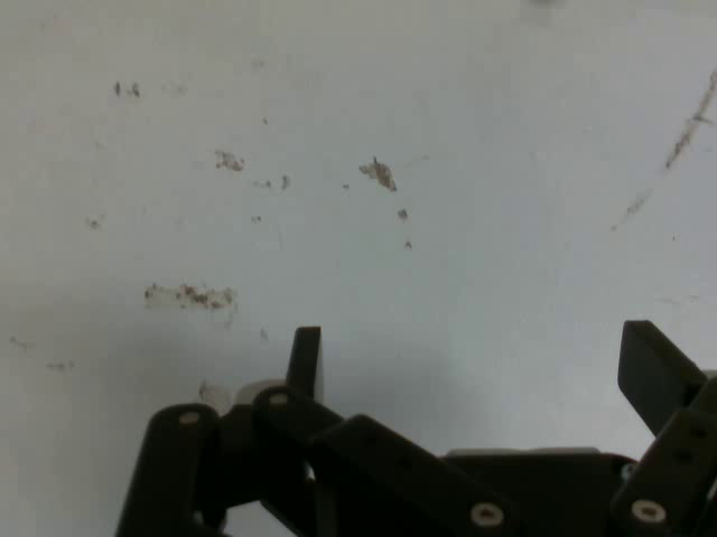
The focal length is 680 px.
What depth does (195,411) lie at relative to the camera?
0.13 meters

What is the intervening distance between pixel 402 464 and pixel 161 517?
0.123ft

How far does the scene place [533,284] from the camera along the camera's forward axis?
259 mm

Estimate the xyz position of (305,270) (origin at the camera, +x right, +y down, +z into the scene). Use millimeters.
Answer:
(-21, 1, 257)

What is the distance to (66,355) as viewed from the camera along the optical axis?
0.25 metres

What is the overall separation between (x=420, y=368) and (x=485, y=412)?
29mm

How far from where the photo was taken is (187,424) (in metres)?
0.13

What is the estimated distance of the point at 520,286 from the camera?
25.9 cm

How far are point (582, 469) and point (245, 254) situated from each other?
0.17 m

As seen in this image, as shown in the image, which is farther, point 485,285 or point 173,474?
point 485,285

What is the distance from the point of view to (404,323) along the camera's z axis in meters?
0.26

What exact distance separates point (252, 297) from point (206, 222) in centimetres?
3.4

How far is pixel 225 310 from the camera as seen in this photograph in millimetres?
254

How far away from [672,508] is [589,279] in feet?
0.56

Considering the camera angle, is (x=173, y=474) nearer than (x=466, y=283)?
Yes

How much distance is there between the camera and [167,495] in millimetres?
108

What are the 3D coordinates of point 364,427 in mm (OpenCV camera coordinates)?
(1, 28, 118)

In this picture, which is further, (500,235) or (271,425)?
(500,235)

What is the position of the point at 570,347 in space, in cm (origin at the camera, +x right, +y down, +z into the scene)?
(7.9, 3.0, 25.5)

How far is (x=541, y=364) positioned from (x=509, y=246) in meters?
0.05

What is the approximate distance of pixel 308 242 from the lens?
0.850 ft
